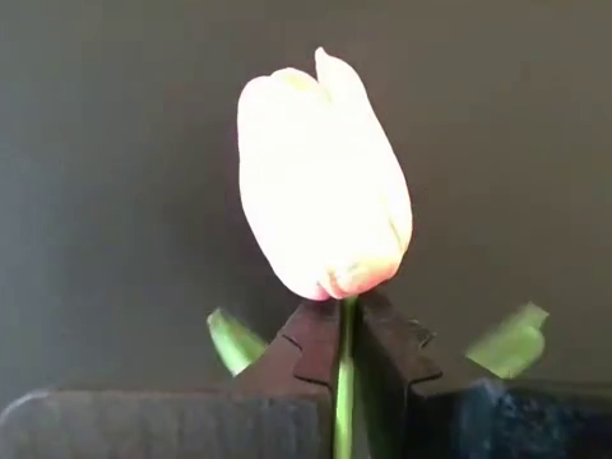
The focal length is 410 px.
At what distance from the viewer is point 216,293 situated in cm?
13.0

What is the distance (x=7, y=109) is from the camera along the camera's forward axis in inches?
4.29

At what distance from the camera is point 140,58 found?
113mm

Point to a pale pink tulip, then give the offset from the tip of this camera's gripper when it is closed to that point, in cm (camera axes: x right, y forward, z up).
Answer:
(325, 180), offset (-0.7, -2.0, 3.1)

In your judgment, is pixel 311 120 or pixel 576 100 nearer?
pixel 311 120

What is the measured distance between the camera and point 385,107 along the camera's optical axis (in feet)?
0.426

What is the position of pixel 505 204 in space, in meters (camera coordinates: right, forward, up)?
(0.071, 0.146, 0.009)

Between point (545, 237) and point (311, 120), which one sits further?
point (545, 237)

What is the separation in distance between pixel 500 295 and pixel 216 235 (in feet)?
0.347

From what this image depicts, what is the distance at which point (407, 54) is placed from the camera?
128 mm

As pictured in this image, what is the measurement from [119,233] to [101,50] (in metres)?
0.050

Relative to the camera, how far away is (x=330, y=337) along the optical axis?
0.073 metres

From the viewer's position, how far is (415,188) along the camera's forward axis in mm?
137

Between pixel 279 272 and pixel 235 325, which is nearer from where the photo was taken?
pixel 279 272

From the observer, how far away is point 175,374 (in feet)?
0.435

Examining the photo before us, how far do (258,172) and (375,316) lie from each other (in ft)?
0.130

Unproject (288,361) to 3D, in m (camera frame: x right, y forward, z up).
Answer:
(-0.003, 0.065, -0.021)

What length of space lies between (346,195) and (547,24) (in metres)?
0.105
